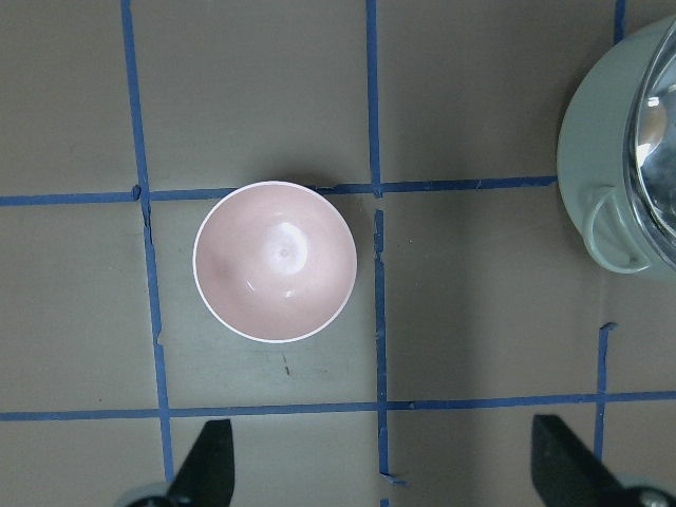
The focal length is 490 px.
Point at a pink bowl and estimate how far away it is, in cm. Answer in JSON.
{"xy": [276, 252], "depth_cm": 50.3}
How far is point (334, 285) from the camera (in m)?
0.484
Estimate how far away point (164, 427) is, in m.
0.538
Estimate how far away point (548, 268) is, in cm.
51.2
